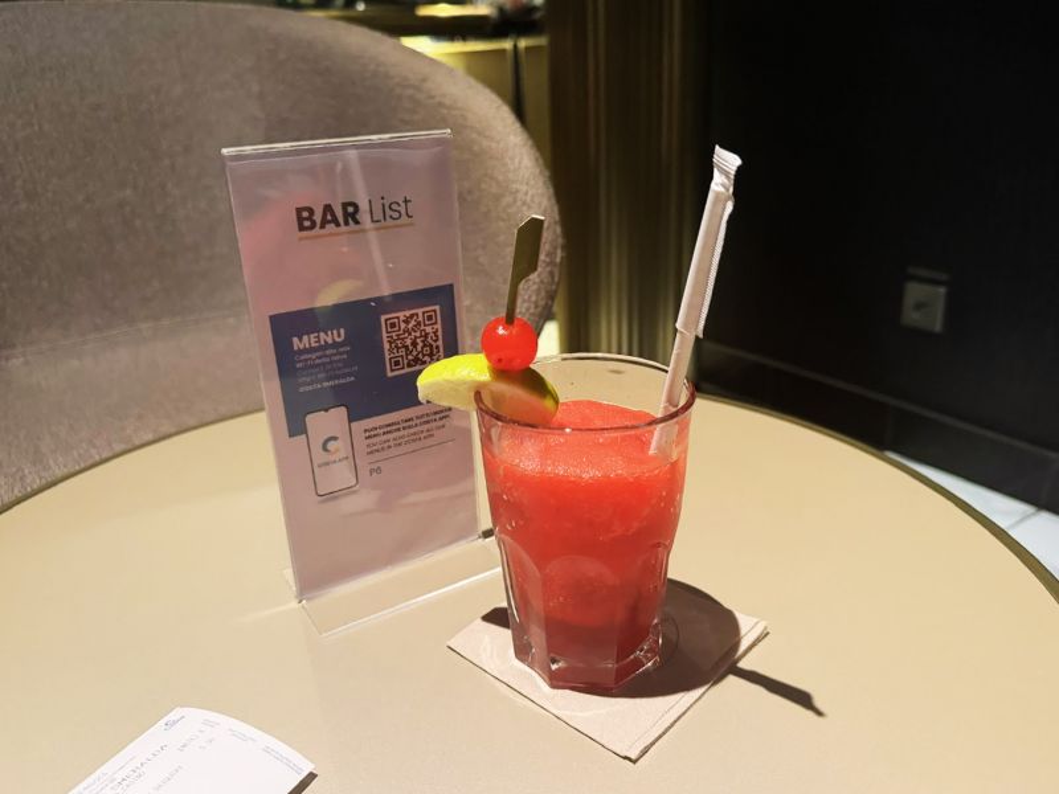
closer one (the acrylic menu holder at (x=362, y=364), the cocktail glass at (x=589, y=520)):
The cocktail glass.
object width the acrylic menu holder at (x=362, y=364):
3.6 inches.
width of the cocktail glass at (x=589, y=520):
3.0 inches.
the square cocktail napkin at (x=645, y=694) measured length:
5.2 inches.
